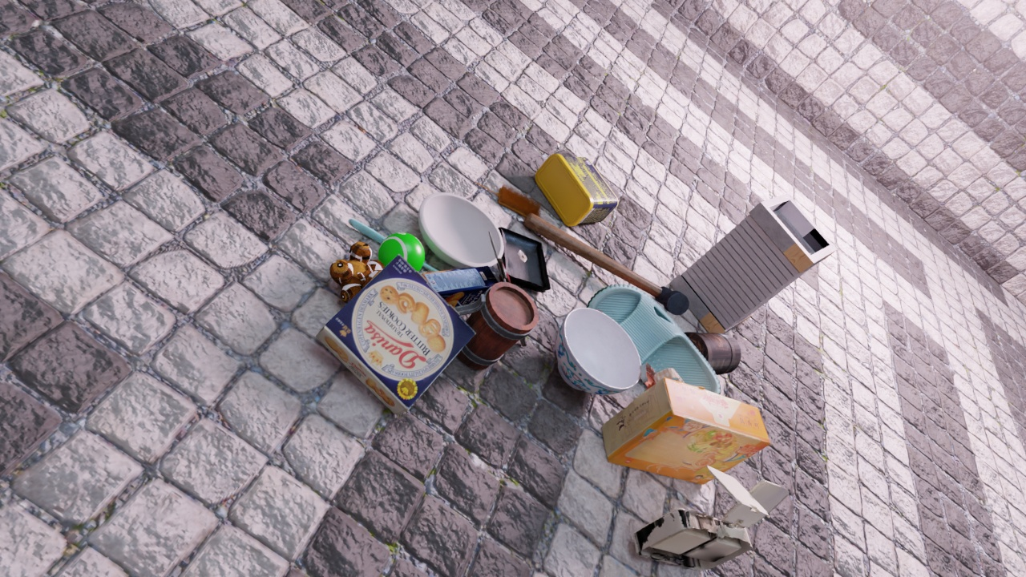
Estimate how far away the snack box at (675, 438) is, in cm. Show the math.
Opposite edges: (615, 414), (760, 450)
True size parallel to the image plane ≈ 22.0 cm
Apparent size = √((760 - 615)² + (450 - 414)²) = 149 px
Focal length ≈ 740 px
Distance = focal length · true size / apparent size = 740 · 22.0 / 149 = 109.3 cm
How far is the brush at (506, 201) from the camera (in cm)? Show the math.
Opposite edges: (478, 183), (539, 215)
True size parallel to the image plane ≈ 12.3 cm
Apparent size = √((539 - 478)² + (215 - 183)²) = 69 px
Distance = focal length · true size / apparent size = 740 · 12.3 / 69 = 131.9 cm
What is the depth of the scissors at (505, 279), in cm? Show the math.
Opposite edges: (491, 232), (525, 344)
True size parallel to the image plane ≈ 17.2 cm
Apparent size = √((525 - 491)² + (344 - 232)²) = 117 px
Distance = focal length · true size / apparent size = 740 · 17.2 / 117 = 108.8 cm
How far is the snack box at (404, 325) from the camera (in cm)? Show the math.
Opposite edges: (356, 377), (439, 294)
True size parallel to the image plane ≈ 14.7 cm
Apparent size = √((439 - 356)² + (377 - 294)²) = 117 px
Distance = focal length · true size / apparent size = 740 · 14.7 / 117 = 93.0 cm
